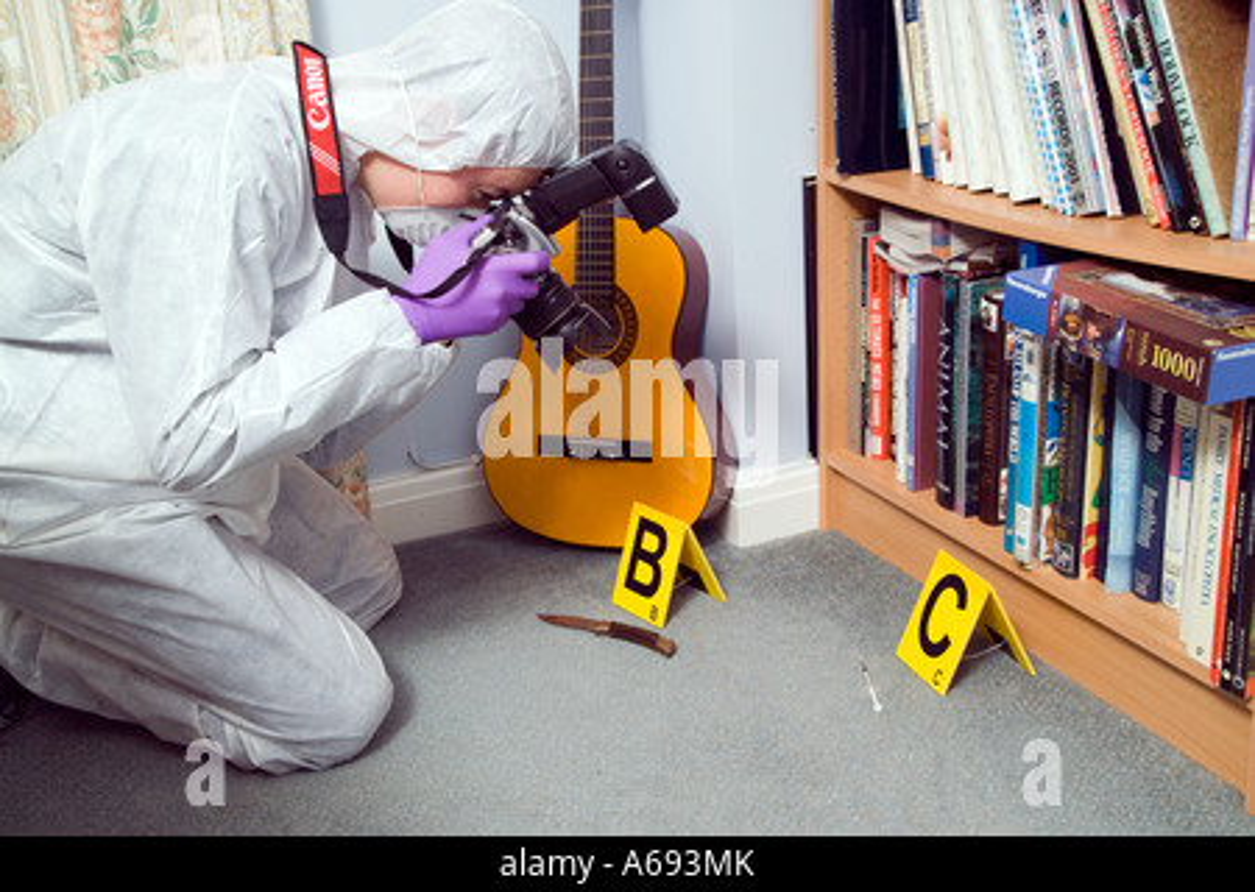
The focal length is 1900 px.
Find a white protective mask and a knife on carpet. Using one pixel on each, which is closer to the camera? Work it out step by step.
White protective mask: pixel (422, 218), depth ≈ 220.9 cm
Knife on carpet: pixel (614, 631), depth ≈ 244.8 cm
Depths: 220.9 < 244.8
Closer: white protective mask
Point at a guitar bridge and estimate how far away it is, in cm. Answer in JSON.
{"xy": [598, 450], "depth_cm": 266.4}
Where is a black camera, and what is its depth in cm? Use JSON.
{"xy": [559, 213], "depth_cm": 223.0}
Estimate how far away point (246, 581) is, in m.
2.219
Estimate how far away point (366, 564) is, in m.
2.542
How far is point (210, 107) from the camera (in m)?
2.070
